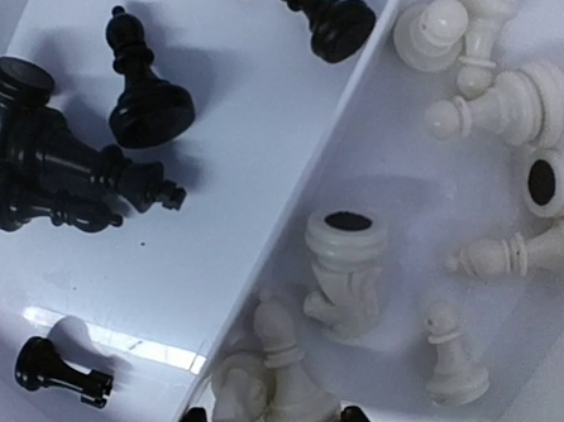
direct distance pixel (x=44, y=276)–pixel (x=559, y=219) (cm) = 13.8
pixel (x=44, y=276) camera depth (cm) = 11.4
depth at pixel (x=151, y=359) (cm) = 11.3
closer to camera (pixel (x=559, y=219) vs pixel (x=30, y=44)) = pixel (x=559, y=219)
viewer distance to pixel (x=139, y=331) (cm) = 11.2
